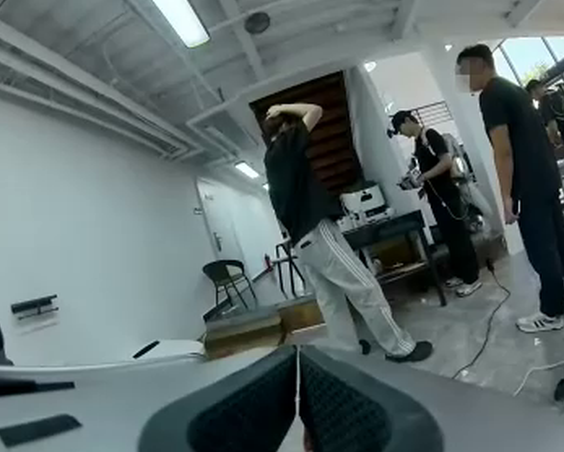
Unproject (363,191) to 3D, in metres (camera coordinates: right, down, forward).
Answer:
(1.093, -0.473, 3.190)

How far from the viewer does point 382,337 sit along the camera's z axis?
1353 mm

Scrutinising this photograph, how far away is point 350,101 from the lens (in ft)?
10.34

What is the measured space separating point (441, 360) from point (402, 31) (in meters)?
3.07

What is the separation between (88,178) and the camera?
184.1cm

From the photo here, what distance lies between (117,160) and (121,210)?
571 mm

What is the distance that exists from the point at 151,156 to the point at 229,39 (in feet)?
5.61

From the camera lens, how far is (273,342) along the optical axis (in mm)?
2194

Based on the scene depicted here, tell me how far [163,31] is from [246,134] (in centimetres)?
216.3

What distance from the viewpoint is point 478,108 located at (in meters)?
2.07

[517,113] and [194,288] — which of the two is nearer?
[517,113]

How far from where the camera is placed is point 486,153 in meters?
2.06

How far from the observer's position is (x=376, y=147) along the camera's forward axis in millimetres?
2958

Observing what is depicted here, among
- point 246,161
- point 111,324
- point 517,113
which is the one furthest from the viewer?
point 246,161

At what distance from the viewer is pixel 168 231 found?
277.5 centimetres

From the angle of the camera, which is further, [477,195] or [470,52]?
[477,195]

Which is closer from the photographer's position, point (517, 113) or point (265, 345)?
point (517, 113)

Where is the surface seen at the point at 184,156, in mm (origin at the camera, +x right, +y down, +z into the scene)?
(-1389, -975, 3325)

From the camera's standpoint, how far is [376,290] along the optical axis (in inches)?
53.80

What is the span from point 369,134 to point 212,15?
227.8 cm

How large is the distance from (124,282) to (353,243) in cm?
194.2

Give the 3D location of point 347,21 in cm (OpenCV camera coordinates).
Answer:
(64.8, -212.7, 207.0)

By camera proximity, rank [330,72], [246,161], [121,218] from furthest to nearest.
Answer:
[246,161] > [330,72] > [121,218]
